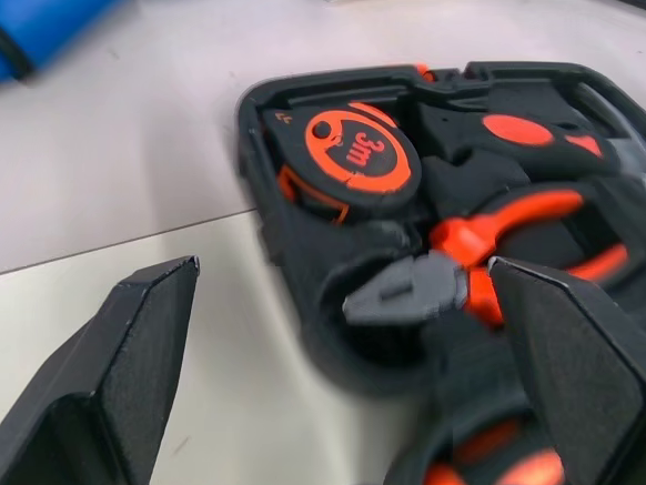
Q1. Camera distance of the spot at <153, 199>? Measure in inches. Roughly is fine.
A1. 7 in.

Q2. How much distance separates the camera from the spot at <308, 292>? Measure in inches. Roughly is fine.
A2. 6 in.

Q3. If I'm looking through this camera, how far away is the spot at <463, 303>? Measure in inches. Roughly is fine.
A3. 6 in.

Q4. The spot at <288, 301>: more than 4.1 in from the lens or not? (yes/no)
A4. Yes.

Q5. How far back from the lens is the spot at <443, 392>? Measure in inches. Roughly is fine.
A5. 5 in.

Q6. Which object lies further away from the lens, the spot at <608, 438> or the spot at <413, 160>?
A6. The spot at <413, 160>.

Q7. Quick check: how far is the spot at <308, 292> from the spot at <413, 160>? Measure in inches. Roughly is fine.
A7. 3 in.

